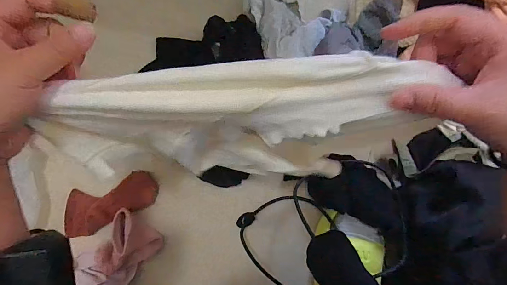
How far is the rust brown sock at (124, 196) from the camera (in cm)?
45.1
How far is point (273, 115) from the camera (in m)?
0.230
